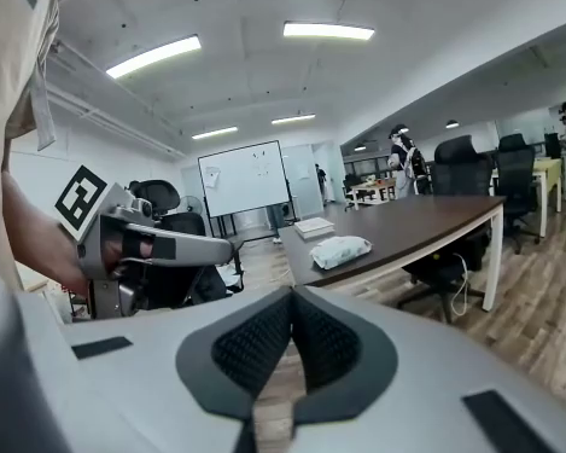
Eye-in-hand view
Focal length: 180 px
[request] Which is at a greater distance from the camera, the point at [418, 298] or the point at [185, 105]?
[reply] the point at [185, 105]
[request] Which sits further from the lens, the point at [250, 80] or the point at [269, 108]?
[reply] the point at [269, 108]
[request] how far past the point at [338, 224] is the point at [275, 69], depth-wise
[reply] ~208 cm
